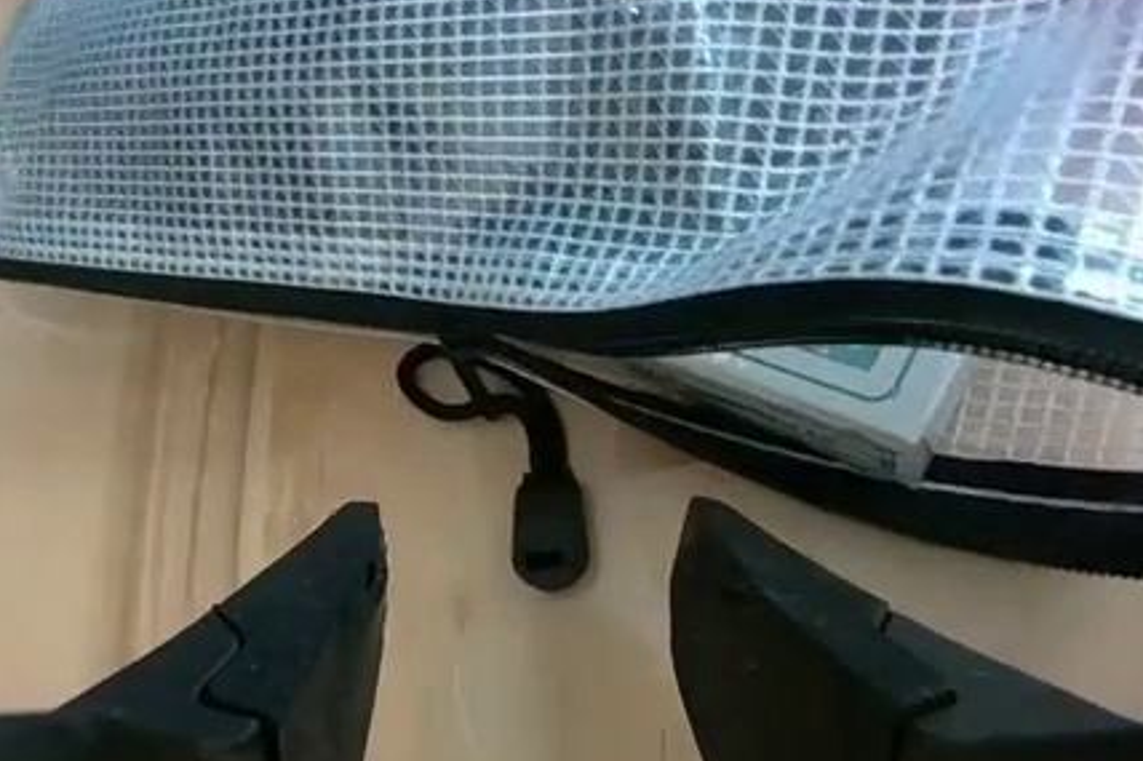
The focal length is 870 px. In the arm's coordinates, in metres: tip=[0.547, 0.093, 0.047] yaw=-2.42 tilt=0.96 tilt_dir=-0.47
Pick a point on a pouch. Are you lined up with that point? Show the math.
Pouch: pixel (682, 134)
Spot straight below the gripper: (633, 618)
Offset right in the picture ~ 0.026 m
Offset up in the picture ~ 0.051 m
Picture right, in the arm's axes = (cos(yaw), sin(yaw)) = (cos(-2.42), sin(-2.42)) = (-0.751, -0.661)
Picture up, in the arm's axes = (-sin(yaw), cos(yaw)) = (0.661, -0.751)
Move = offset right * picture right + offset up * picture up = 0.026 * (-0.751, -0.661) + 0.051 * (0.661, -0.751) = (0.014, -0.055) m
Target = tip + move = (0.547, 0.093) + (0.014, -0.055) = (0.561, 0.038) m
Length of the move = sqrt(0.014**2 + (-0.055)**2) = 0.057 m
Lined up (within 0.02 m)? 0.057 >= 0.02, so no
